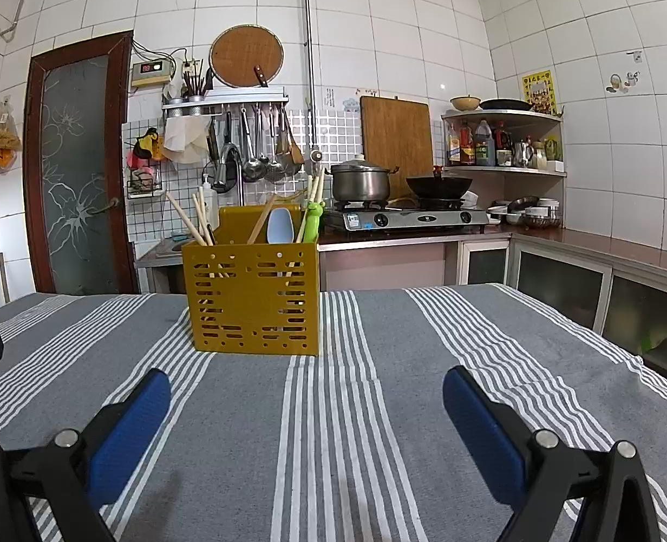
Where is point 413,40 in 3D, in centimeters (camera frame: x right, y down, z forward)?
(52.1, -139.2, 163.9)

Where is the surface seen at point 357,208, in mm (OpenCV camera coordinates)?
(96, -248, 1317)

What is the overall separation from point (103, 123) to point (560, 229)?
2425 mm

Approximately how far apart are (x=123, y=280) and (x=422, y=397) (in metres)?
1.634

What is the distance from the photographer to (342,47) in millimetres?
1523

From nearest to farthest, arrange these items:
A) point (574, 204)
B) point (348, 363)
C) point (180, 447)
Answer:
point (180, 447) → point (348, 363) → point (574, 204)

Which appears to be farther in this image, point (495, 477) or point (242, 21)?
point (242, 21)

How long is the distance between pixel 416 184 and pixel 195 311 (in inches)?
51.37

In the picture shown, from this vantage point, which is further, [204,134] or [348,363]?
[204,134]

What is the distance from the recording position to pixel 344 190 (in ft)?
4.378

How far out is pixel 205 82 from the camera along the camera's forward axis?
1.326 meters

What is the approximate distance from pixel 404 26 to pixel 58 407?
224.5cm

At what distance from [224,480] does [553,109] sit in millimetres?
2205

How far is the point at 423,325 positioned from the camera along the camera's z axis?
426 mm

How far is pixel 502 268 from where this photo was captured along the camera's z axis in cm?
141.4

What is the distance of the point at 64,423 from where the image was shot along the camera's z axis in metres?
0.204

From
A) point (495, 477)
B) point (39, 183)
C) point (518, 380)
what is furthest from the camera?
point (39, 183)

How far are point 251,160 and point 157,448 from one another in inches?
53.80

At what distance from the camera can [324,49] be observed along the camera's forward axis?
58.79 inches

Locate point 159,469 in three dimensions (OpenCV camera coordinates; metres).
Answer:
(-0.120, 0.142, 0.182)

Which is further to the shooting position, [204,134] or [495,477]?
[204,134]

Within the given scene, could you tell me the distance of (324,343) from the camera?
39.7 centimetres

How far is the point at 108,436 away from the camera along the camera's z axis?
0.059 m
